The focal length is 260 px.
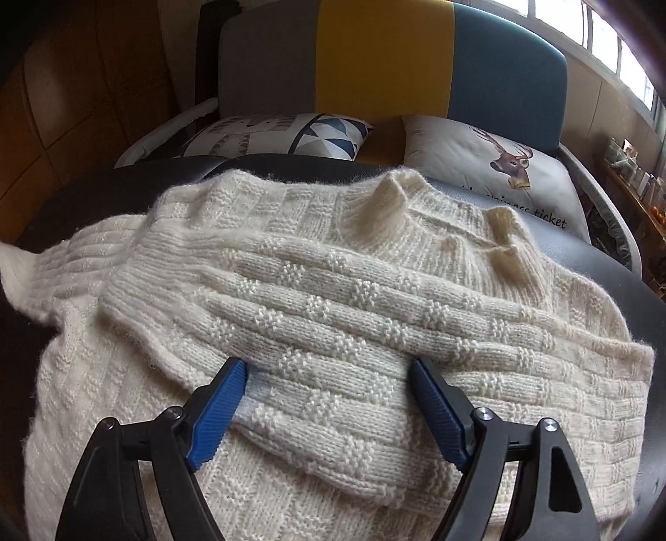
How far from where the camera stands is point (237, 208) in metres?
0.172

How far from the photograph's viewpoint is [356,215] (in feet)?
0.529

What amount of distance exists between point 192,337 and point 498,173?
58.1 cm

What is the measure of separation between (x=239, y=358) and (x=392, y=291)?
0.079m

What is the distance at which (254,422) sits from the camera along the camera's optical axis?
0.296 feet

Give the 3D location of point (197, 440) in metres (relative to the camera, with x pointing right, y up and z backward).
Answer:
(-0.040, -0.046, -0.062)

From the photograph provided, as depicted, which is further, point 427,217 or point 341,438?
point 427,217

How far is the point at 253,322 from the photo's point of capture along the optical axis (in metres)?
0.117

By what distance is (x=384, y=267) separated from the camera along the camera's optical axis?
0.439ft

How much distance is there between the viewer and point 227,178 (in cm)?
18.2

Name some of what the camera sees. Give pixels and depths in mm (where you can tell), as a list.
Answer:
- dark leather worktop (624, 291)
- collar (396, 200): 154 mm
- folded-over sleeve (316, 316): 118 mm
- cream knit sweater (375, 316): 118 mm

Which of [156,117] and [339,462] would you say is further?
[156,117]

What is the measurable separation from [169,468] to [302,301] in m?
0.093

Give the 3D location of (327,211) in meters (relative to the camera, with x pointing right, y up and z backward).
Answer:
(0.000, 0.054, -0.168)

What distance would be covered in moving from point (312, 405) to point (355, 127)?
660 mm

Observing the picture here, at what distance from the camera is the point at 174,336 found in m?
0.111

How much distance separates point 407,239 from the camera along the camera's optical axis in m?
0.154

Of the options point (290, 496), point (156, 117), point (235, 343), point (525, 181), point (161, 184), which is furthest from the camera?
point (156, 117)
